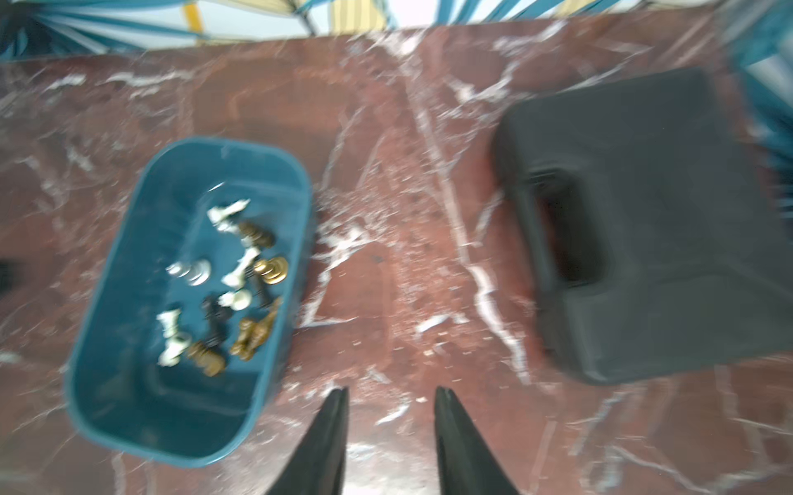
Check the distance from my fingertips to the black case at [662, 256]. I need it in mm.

246mm

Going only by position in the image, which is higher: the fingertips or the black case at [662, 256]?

the black case at [662, 256]

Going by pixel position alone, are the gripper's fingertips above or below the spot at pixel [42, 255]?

below

